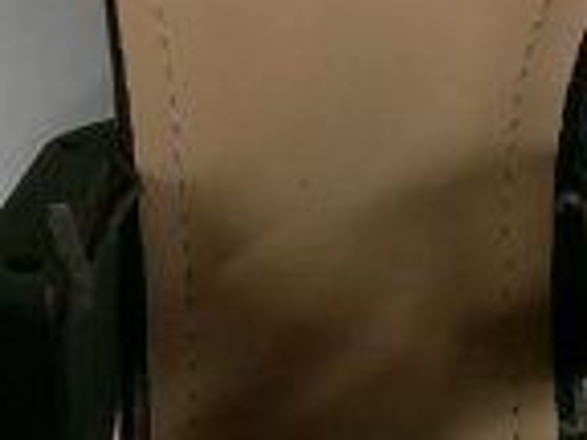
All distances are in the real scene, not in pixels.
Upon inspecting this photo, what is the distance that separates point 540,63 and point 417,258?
0.079 feet

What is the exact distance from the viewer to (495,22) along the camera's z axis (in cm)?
8.9

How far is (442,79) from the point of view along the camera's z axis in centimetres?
9.1

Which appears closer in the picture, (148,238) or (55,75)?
(148,238)

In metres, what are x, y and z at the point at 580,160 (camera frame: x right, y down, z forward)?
(0.031, -0.007, 0.096)

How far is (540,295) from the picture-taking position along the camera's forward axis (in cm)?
9.6

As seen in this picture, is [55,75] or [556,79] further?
[55,75]

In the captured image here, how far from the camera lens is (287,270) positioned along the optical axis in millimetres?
94

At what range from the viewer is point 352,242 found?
0.094m

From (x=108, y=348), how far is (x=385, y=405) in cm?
3.0

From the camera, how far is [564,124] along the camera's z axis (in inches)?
3.70

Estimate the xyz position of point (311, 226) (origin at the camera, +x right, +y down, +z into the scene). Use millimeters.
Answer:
(2, 0, 93)

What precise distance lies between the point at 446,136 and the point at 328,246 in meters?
0.017

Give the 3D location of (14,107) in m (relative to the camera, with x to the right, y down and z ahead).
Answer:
(-0.047, -0.019, 0.145)

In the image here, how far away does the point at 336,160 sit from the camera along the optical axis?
0.092m

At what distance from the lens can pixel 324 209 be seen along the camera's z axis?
0.304 ft

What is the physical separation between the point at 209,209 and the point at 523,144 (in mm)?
34

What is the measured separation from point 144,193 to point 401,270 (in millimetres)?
28

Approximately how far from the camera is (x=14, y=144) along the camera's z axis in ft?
0.483
